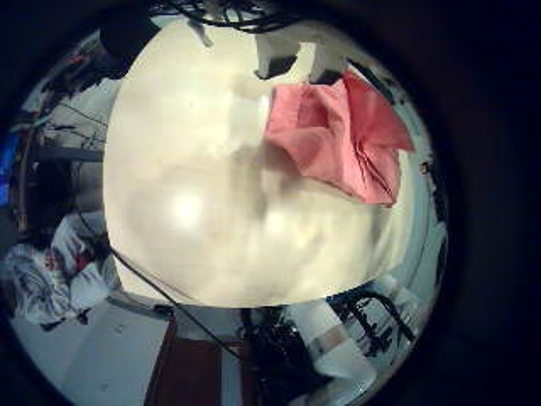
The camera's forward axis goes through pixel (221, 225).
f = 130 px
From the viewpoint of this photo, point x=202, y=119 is 12.6 cm away.
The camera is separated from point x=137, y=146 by 13.4 cm.
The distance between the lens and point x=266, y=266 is 18.2 cm.
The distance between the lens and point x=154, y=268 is 18.6 cm.
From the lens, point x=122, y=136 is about 12.8 cm away.
